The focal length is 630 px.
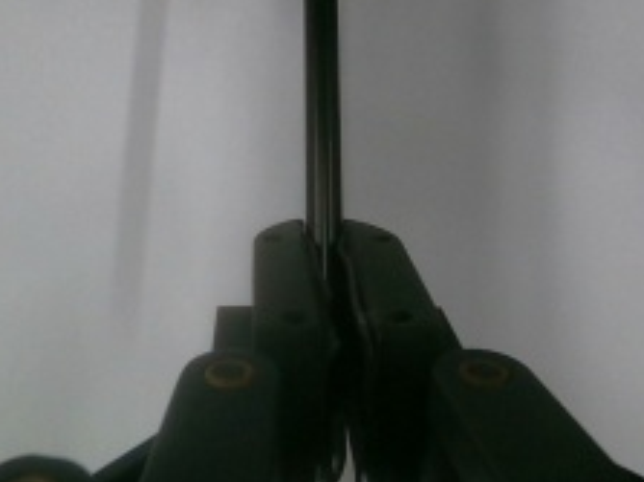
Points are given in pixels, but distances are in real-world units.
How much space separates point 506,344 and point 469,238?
0.093 ft

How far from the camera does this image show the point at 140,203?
0.15m

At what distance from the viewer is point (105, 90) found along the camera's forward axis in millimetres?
149

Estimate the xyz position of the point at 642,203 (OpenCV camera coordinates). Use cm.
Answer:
(8.6, -1.0, 17.7)

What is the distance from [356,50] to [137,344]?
93 mm

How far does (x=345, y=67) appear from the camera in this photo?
0.16m

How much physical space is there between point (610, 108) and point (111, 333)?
14.5 centimetres

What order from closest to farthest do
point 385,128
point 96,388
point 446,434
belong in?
point 446,434
point 96,388
point 385,128

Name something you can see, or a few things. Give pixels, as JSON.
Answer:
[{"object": "black rod", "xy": [322, 62]}]

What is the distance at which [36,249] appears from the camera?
0.460ft

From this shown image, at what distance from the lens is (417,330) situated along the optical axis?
7.8 centimetres

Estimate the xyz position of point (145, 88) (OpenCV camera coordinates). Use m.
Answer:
(-0.044, -0.038, 0.151)

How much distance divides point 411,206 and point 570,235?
0.144 feet

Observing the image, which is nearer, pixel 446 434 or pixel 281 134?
pixel 446 434

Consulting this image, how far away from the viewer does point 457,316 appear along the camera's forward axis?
16.1 centimetres

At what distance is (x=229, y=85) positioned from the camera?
0.16 metres

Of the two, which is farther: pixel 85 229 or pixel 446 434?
pixel 85 229

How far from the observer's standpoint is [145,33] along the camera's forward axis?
0.501ft
